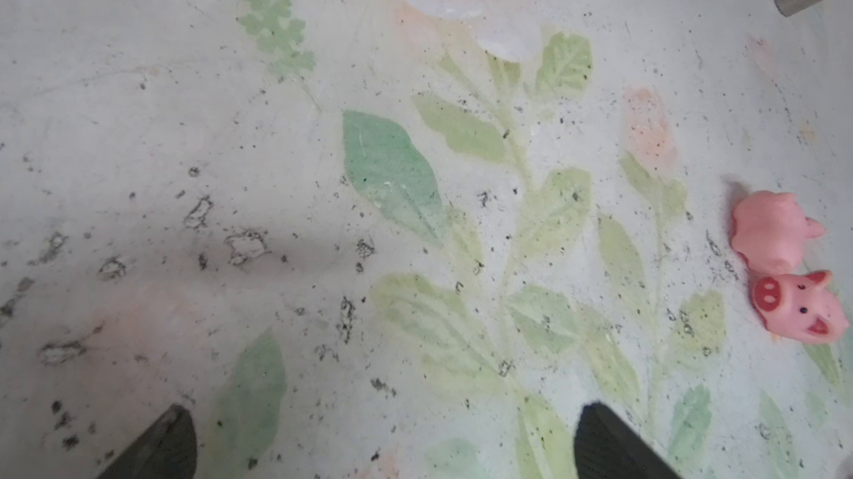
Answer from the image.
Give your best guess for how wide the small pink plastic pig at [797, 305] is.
1.7 in, roughly.
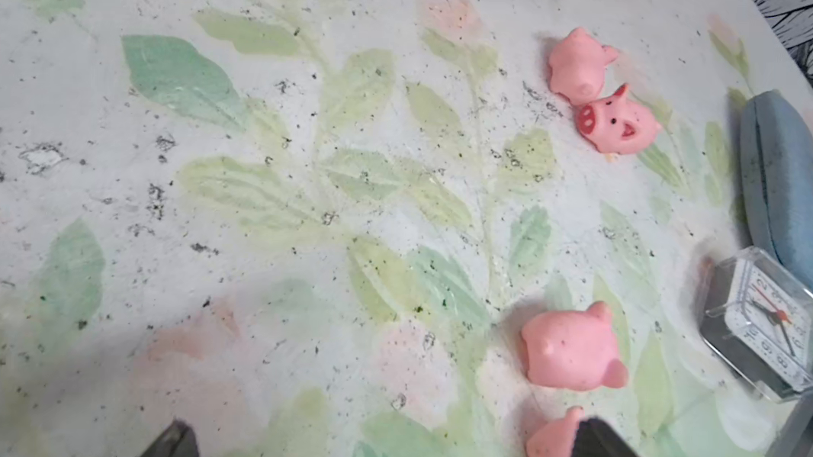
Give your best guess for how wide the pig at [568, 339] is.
1.5 in, roughly.
